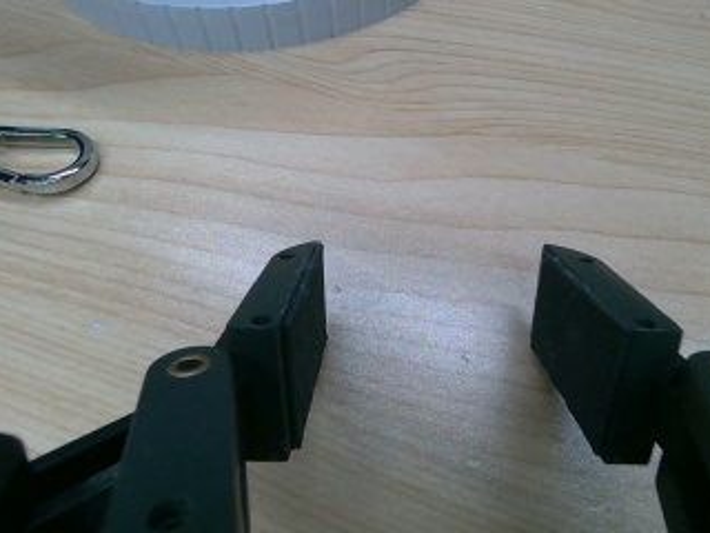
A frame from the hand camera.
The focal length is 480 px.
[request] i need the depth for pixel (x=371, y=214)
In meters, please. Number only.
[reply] 0.126
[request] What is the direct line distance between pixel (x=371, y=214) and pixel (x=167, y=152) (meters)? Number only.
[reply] 0.062
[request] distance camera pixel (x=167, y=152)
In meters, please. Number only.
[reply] 0.140
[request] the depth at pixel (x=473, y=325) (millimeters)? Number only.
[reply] 109
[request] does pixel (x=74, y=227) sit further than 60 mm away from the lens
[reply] yes
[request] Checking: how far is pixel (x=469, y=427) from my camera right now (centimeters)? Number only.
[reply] 9.8
